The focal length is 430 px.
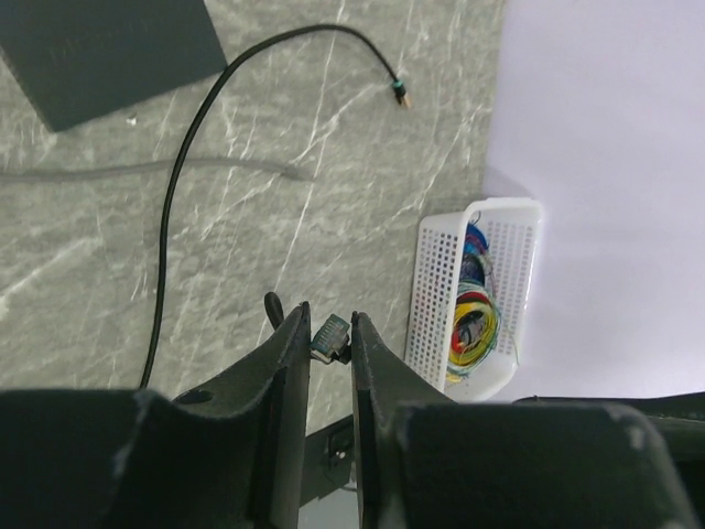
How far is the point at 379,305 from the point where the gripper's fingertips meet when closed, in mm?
521

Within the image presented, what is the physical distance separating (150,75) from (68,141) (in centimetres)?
8.5

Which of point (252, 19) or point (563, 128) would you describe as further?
point (563, 128)

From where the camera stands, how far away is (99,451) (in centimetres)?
3.1

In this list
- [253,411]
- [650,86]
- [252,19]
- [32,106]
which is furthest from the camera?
[650,86]

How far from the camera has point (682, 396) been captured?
14.7cm

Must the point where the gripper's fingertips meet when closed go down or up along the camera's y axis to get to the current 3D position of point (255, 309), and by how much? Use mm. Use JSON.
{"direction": "down", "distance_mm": 32}

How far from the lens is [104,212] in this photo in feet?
1.232

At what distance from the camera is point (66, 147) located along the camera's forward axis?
346 millimetres

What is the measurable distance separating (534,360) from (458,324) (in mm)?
185

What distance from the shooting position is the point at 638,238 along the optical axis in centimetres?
65.9

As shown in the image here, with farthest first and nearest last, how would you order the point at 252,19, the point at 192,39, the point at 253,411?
the point at 252,19 > the point at 192,39 > the point at 253,411

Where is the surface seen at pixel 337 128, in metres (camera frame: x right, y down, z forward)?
(-0.017, -0.171, 0.532)

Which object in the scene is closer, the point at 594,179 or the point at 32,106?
the point at 32,106

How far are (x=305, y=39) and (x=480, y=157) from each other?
0.410m

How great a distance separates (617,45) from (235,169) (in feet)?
1.971

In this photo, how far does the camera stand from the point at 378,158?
59.2 centimetres

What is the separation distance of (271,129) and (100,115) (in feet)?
0.574

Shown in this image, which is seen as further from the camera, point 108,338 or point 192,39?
point 108,338

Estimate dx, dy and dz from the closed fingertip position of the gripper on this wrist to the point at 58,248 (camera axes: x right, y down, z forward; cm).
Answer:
(-23.9, -3.3, 20.9)

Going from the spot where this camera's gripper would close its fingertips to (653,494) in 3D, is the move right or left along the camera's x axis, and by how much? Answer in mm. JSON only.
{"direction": "right", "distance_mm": 27}

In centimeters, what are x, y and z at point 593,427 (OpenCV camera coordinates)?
(1.8, 1.2, 3.3)

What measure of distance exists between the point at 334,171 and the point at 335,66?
0.122 metres

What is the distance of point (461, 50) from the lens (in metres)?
0.662

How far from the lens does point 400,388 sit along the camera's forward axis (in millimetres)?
82

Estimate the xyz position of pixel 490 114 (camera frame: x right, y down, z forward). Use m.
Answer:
(0.247, -0.271, 0.758)

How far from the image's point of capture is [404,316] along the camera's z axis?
2.356 ft
